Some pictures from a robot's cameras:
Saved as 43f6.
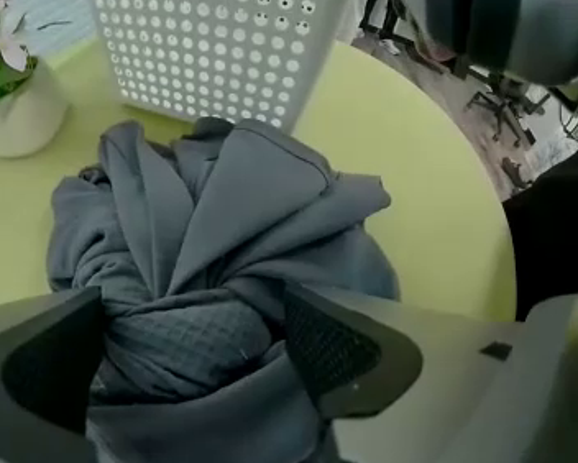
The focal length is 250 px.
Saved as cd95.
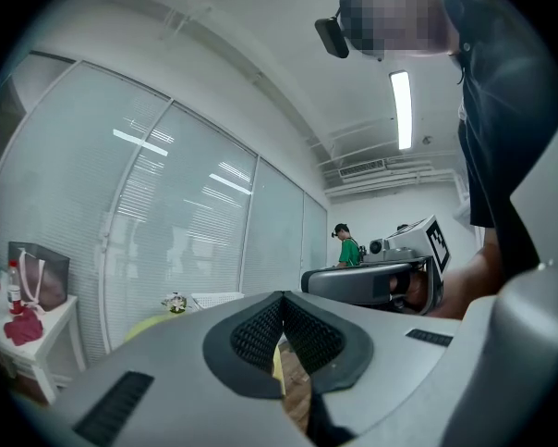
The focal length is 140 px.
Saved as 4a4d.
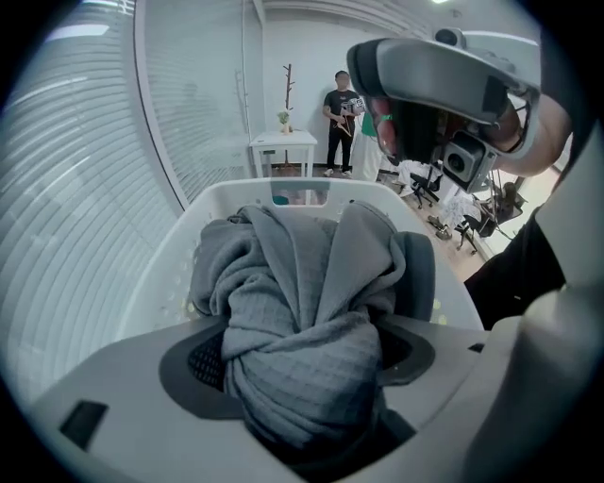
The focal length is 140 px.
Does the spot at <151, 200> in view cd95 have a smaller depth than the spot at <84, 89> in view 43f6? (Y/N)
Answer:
N
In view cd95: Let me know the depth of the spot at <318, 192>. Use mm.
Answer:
2886 mm
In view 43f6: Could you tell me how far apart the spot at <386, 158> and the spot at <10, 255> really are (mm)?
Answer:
432 mm
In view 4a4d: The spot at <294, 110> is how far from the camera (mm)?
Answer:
1811 mm
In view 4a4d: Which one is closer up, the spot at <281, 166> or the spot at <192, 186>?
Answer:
the spot at <192, 186>
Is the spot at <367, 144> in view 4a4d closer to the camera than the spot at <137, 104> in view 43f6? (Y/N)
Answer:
N
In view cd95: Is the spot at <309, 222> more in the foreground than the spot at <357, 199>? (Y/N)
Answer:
Y
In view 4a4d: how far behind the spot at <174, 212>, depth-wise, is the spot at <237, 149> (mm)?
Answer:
491 mm
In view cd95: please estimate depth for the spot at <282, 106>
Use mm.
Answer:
1982 mm
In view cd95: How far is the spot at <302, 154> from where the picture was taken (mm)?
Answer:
2509 mm
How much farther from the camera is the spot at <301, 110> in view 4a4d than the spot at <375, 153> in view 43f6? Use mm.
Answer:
1504 mm
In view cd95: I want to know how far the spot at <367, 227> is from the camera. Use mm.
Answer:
2806 mm
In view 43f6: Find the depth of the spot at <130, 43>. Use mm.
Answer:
155 mm
